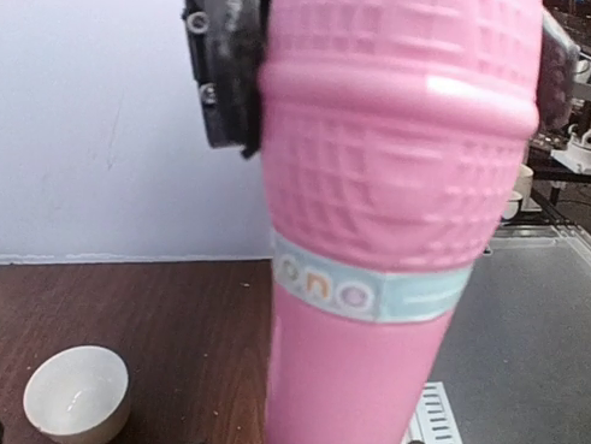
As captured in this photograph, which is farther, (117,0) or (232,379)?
(117,0)

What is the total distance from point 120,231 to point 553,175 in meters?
1.098

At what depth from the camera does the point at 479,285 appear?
56.1 cm

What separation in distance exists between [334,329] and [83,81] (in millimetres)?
674

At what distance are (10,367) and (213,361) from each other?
0.288 m

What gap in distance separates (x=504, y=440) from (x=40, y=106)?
32.31 inches

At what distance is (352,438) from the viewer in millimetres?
67

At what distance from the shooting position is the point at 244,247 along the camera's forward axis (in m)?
0.717

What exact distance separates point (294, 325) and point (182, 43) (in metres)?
0.599

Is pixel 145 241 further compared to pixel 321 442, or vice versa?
pixel 145 241

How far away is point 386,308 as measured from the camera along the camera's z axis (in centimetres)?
5.5

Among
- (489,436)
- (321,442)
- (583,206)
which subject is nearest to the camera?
(321,442)

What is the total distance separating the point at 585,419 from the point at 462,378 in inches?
6.28

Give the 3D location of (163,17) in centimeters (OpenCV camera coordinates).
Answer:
(-19.9, -31.1, 54.0)

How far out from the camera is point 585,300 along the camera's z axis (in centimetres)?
51.6

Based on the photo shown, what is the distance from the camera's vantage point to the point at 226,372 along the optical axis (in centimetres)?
43.9

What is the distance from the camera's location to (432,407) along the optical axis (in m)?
0.380

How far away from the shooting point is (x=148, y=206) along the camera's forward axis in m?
0.680

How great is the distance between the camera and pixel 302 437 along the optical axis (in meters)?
0.071

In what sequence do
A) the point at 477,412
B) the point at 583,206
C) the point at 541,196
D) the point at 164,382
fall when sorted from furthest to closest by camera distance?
the point at 583,206 > the point at 541,196 > the point at 164,382 > the point at 477,412

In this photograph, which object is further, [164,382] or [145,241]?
[145,241]

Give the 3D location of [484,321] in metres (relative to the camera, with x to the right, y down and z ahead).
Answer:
(0.255, 0.132, 0.494)

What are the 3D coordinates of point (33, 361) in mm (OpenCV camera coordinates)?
(-349, 178, 437)
